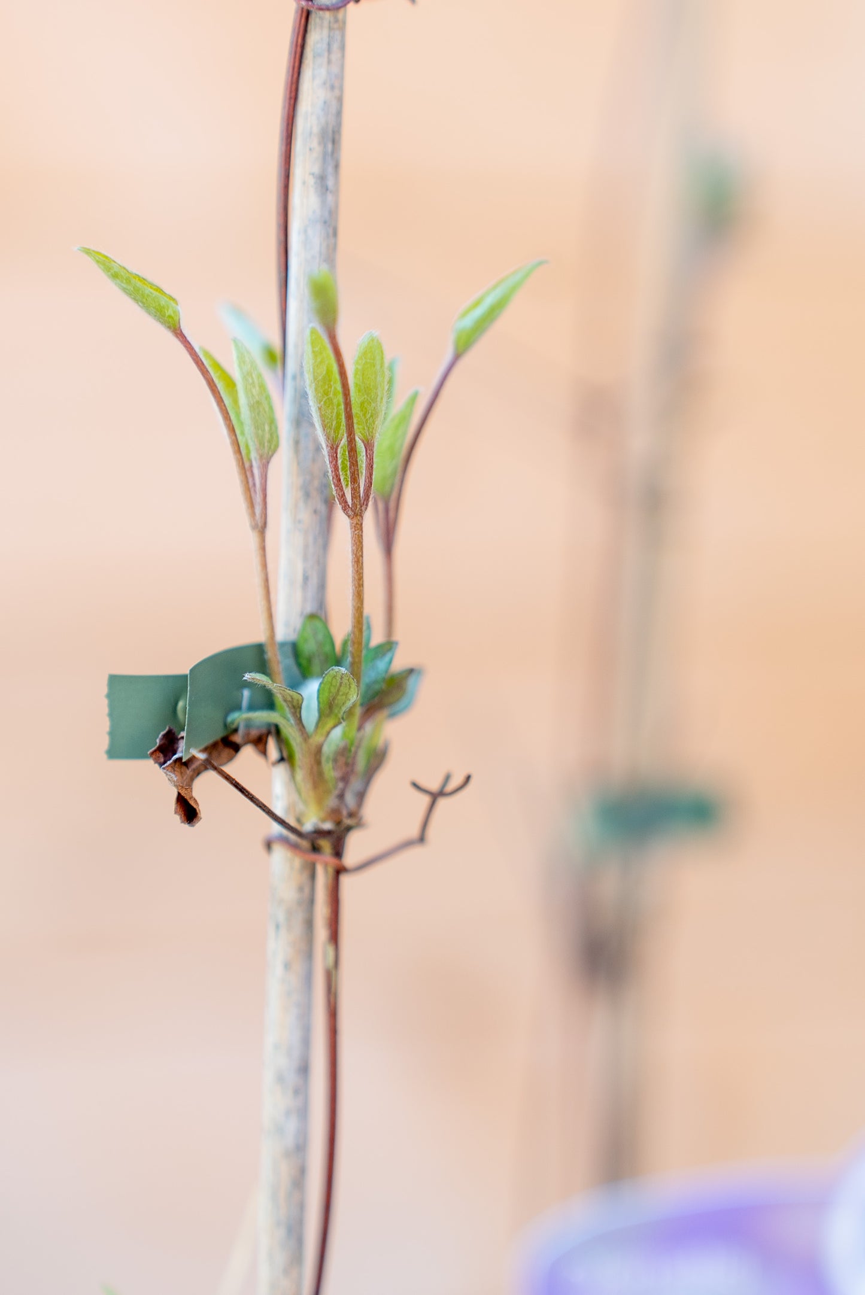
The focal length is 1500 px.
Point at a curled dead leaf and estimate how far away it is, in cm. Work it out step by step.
Pixel: (197, 766)
Endpoints: (169, 781), (267, 729)
Apparent size = √((267 − 169)² + (781 − 729)²) = 111 px
Actual size ≈ 1.7 cm
Depth = focal length × actual size ÷ apparent size = 1500 × 1.7 ÷ 111 = 23.0 cm
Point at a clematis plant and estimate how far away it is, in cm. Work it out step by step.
Pixel: (313, 667)
Endpoints: (313, 1289), (321, 271)
Apparent size = √((321 − 313)² + (1289 − 271)²) = 1018 px
Actual size ≈ 15.7 cm
Depth = focal length × actual size ÷ apparent size = 1500 × 15.7 ÷ 1018 = 23.1 cm
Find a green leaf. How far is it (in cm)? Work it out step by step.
Pixel: (255, 404)
Endpoints: (239, 338), (268, 461)
Apparent size = √((268 − 239)² + (461 − 338)²) = 126 px
Actual size ≈ 1.9 cm
Depth = focal length × actual size ÷ apparent size = 1500 × 1.9 ÷ 126 = 22.6 cm
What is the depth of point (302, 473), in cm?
24.3
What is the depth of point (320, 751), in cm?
23.0
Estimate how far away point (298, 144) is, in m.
0.23
